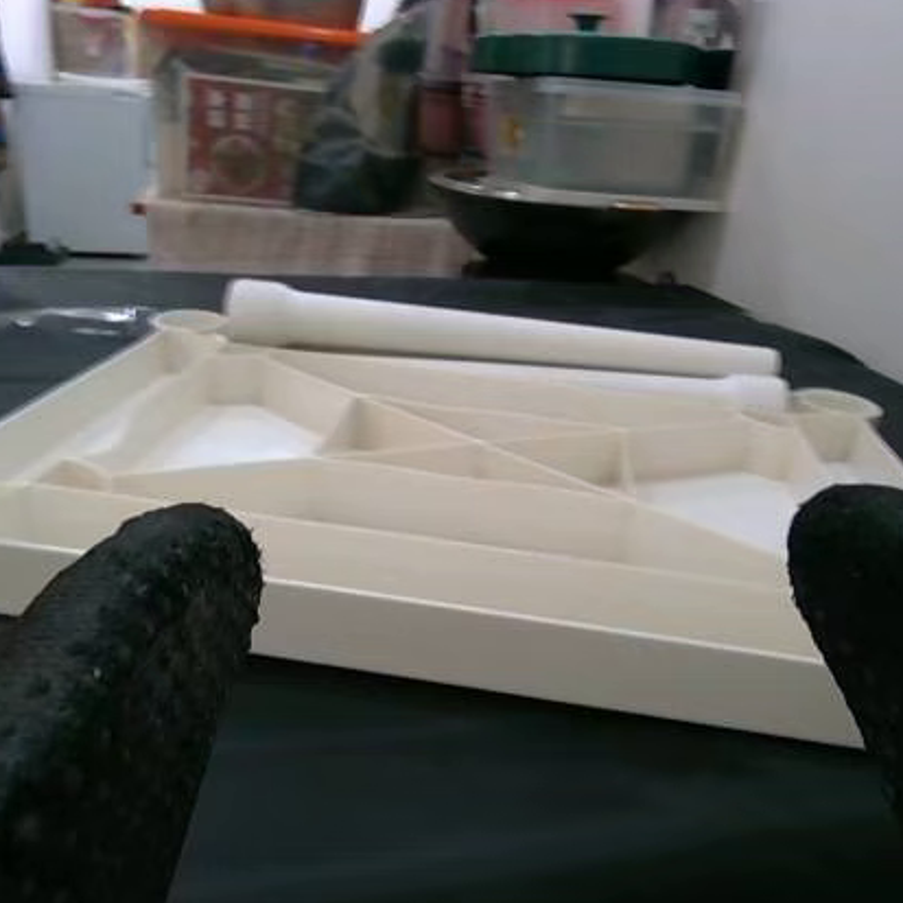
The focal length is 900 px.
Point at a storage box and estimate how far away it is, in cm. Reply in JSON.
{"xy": [576, 134], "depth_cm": 101.7}
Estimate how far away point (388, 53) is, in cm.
126.4
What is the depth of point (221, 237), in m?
1.28
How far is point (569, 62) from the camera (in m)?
1.01
